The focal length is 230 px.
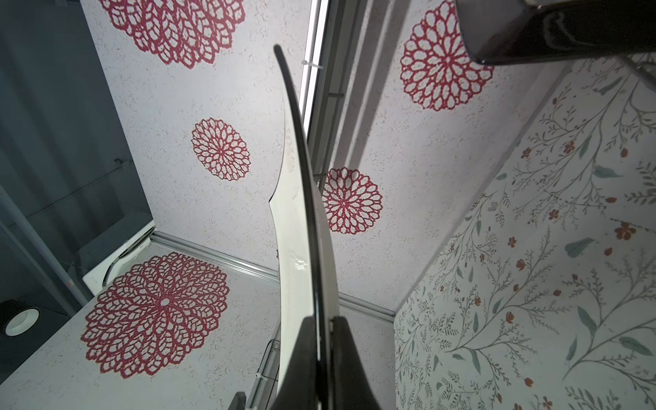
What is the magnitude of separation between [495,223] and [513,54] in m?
0.36

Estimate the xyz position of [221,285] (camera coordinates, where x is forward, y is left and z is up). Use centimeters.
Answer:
(81.1, 36.9, -28.2)

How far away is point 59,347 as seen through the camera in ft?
1.98

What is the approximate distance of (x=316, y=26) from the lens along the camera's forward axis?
1.345 ft

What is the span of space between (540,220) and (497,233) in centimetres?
8.0

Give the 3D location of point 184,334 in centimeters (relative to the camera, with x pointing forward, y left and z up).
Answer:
(67.7, 41.8, -37.2)

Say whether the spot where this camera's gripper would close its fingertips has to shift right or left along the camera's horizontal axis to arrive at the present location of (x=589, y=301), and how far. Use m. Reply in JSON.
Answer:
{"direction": "right", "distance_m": 0.285}

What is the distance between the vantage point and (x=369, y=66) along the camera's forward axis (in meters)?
0.46

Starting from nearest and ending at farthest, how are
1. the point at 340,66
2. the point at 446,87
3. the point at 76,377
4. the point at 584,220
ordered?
the point at 584,220, the point at 340,66, the point at 446,87, the point at 76,377

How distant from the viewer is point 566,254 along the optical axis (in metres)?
0.28

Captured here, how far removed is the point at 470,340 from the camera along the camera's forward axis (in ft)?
1.32

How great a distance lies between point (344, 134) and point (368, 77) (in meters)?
0.12

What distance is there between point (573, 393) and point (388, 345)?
59.6 cm

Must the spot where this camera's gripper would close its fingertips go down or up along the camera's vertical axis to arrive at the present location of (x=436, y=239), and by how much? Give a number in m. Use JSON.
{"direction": "down", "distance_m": 0.052}

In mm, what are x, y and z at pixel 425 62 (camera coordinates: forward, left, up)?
(435, -190, 244)

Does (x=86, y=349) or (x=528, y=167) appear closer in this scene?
(x=528, y=167)

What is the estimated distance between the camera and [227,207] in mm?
738

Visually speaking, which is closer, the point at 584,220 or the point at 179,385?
the point at 584,220

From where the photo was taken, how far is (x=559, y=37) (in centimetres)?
14.2

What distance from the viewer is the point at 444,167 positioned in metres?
0.53

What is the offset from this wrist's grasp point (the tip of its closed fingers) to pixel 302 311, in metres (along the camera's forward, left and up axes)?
(0.025, 0.011, -0.004)

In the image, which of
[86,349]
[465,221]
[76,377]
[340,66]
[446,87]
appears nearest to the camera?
[340,66]

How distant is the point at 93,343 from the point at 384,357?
2.740 ft

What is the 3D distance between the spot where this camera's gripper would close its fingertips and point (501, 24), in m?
0.22

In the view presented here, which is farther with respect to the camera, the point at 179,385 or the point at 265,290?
the point at 265,290

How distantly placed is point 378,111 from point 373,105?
1.5cm

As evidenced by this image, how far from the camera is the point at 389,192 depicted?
1.952ft
